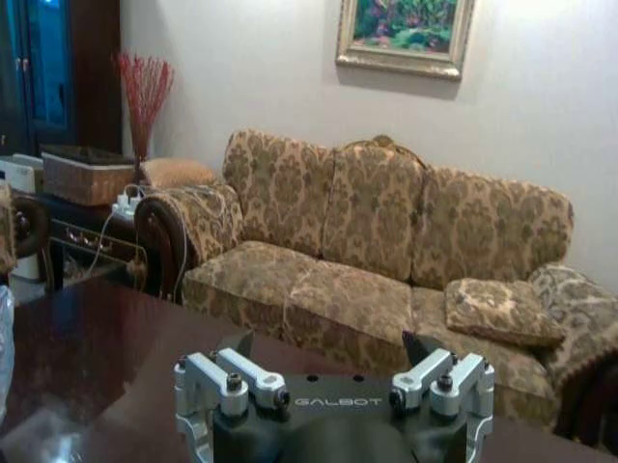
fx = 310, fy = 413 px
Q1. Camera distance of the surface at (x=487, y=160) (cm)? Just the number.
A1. 195.3

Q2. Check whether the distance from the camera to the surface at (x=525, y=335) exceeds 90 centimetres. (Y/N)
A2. Y.

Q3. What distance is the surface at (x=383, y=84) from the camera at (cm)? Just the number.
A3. 205.3

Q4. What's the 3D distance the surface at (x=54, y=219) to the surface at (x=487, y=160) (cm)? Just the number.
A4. 259.4

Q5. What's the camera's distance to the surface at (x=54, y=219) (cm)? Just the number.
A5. 179.2

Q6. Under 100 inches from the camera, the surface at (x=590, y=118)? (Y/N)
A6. Y.

